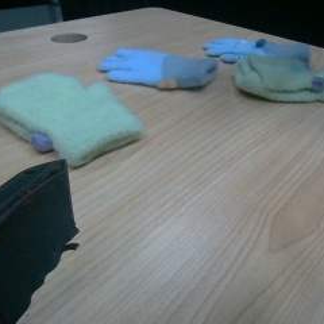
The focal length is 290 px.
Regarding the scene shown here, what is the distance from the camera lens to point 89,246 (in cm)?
15.1

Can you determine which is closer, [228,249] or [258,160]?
[228,249]

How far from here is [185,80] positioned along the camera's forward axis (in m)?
0.285

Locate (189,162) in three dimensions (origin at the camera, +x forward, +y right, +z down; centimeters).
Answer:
(20.4, 2.0, 0.0)

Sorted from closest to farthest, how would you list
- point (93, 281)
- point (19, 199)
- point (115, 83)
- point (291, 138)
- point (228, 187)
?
point (19, 199) < point (93, 281) < point (228, 187) < point (291, 138) < point (115, 83)

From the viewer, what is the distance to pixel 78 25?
48.9cm

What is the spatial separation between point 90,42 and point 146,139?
10.09 inches

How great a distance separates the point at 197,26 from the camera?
49.5 cm

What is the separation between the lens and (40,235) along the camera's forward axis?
7.6cm

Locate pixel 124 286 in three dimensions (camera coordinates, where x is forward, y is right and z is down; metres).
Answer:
(0.134, -0.016, 0.056)

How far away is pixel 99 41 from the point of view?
16.57 inches

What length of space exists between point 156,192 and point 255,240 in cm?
6.5

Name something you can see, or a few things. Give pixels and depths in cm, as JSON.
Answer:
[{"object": "fuzzy green mitten", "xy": [66, 115], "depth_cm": 22.0}]

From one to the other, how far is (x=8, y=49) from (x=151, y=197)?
0.329 m

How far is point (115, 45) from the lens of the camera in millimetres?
407

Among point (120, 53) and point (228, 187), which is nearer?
point (228, 187)

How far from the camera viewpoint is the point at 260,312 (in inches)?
4.82

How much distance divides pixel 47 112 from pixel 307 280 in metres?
0.199
